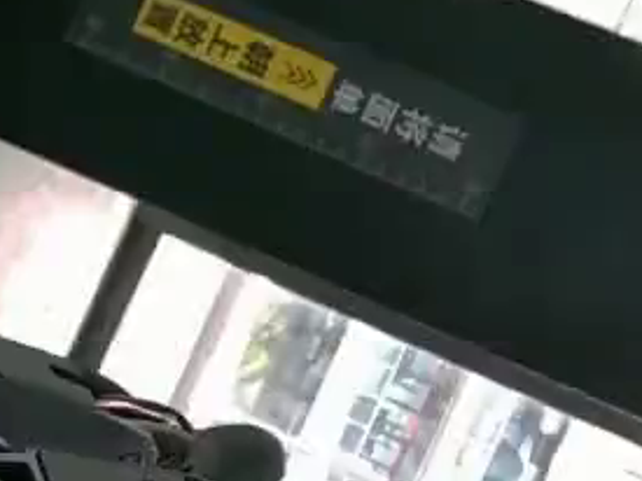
### Camera-to-spot at pixel x=454, y=115 range?
[A] 0.233 metres [B] 0.126 metres [C] 0.429 metres
C

### Estimate the distance between the camera and the spot at pixel x=428, y=40.
[A] 0.233 metres [B] 0.067 metres [C] 0.125 metres [D] 0.434 metres
D

### Is the spot at pixel x=253, y=43 more distant from the camera than 1 metre?
[A] Yes [B] No
B

### How far from the camera would you say the spot at pixel x=180, y=145 is?
[A] 0.279 metres [B] 0.174 metres [C] 0.447 metres
C

### Find the real distance, not the image one, between the spot at pixel x=391, y=204 and the spot at pixel x=454, y=115.
[A] 0.029 metres [B] 0.046 metres
B

### For this image, determine the depth of the spot at pixel x=377, y=199.
[A] 0.204 metres [B] 0.096 metres [C] 0.432 metres
C

### So how far away from us is the spot at pixel x=391, y=204 in this picture?
[A] 0.847 metres [B] 0.219 metres [C] 1.665 metres [D] 0.431 metres
D

### camera to the spot at pixel x=82, y=19 distance pls
[A] 4.615 metres [B] 0.988 metres [C] 0.457 metres [D] 2.135 metres
C

